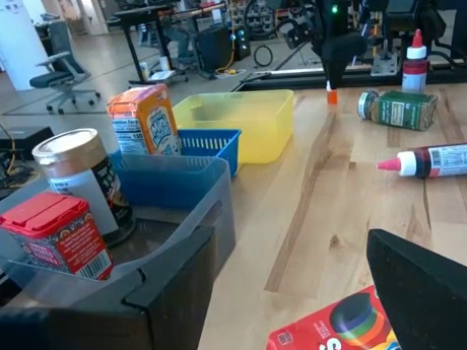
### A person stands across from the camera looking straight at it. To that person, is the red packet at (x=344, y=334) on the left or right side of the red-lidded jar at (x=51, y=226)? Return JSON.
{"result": "left"}

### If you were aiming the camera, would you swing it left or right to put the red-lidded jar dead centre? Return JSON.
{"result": "left"}

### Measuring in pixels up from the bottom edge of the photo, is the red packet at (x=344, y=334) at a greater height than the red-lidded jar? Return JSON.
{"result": "no"}

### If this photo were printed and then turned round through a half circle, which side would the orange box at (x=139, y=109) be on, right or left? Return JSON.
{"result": "right"}

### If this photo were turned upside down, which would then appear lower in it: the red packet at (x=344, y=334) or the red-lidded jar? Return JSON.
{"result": "the red-lidded jar"}

